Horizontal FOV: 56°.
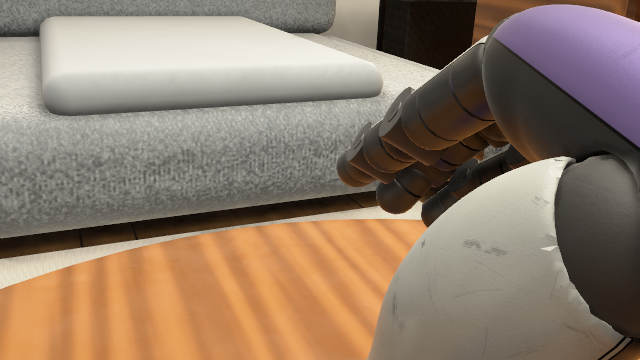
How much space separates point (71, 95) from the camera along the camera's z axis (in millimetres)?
1451

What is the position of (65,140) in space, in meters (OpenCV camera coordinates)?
(-0.604, -0.094, 1.434)

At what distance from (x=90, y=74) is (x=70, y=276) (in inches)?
40.13

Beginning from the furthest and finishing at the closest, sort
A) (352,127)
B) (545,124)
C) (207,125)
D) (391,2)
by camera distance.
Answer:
(391,2) > (352,127) > (207,125) > (545,124)

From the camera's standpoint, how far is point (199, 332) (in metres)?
0.508

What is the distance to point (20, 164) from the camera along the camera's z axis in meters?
1.397

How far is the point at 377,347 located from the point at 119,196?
1.451m

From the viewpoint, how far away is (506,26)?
194 mm

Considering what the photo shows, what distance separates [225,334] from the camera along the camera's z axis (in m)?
0.506

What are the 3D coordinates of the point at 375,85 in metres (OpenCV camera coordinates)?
(0.163, -0.278, 1.777)

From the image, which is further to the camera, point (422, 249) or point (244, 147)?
point (244, 147)

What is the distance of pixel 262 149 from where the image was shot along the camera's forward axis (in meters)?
1.626

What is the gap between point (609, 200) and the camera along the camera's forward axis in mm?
117

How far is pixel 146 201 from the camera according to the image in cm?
155.2

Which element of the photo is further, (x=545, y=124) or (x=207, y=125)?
(x=207, y=125)

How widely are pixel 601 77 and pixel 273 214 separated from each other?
68.15 inches

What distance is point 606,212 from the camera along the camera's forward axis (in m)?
0.117

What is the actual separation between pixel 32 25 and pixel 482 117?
8.973 feet

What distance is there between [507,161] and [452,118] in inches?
3.06

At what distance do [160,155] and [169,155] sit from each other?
0.88 inches

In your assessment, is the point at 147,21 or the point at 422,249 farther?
the point at 147,21

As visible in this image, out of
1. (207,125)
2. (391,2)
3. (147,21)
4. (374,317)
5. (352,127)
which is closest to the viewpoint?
(374,317)

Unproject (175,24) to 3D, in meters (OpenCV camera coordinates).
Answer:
(-0.593, -0.638, 2.477)
